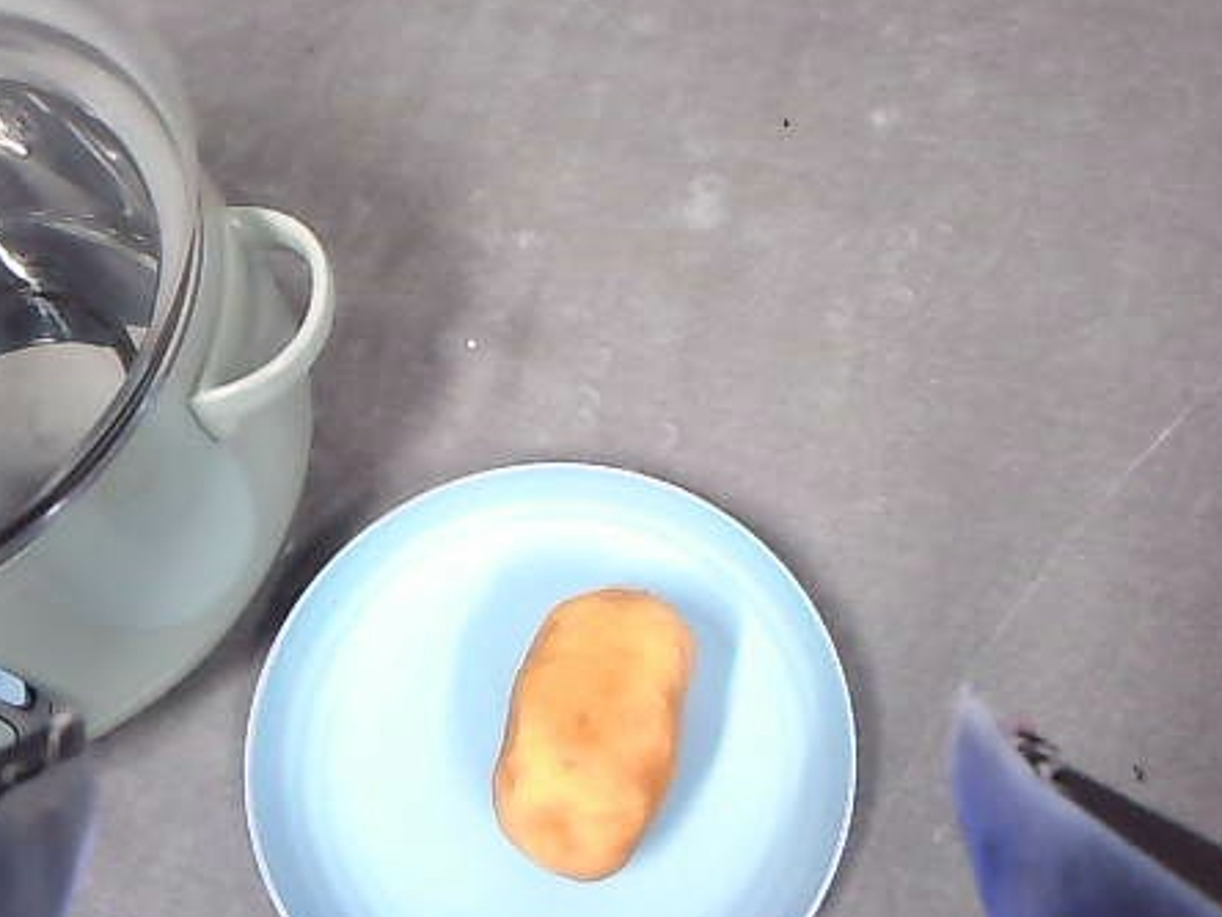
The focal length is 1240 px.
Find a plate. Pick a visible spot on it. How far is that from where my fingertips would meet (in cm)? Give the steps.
Where the fingertips would meet: pixel (532, 750), depth ~ 13.4 cm
Plate: pixel (378, 766), depth ~ 42.7 cm
Forward = object depth - fingertip depth = 42.7 - 13.4 = 29.3 cm
Right of the fingertips ~ -5.3 cm
Down from the fingertips ~ 6.2 cm
Distance = sqrt(forward**2 + right**2 + down**2) = sqrt(29.3**2 + (-5.3)**2 + 6.2**2) = 30.4 cm
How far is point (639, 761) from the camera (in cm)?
37.0
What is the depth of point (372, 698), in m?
0.436
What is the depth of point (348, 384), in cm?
50.3
